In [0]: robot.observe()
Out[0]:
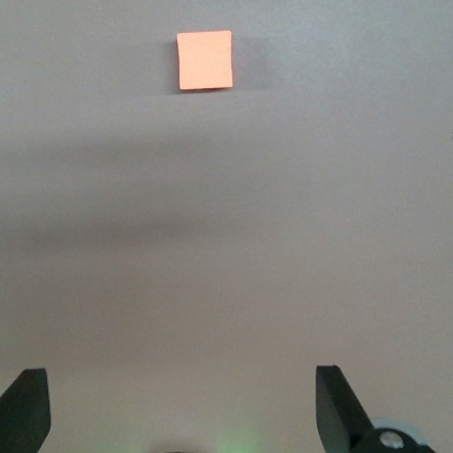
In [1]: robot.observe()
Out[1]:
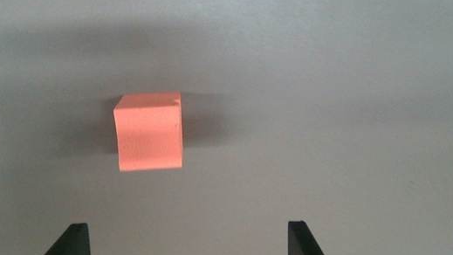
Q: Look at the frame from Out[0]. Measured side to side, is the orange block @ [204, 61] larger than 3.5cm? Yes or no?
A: Yes
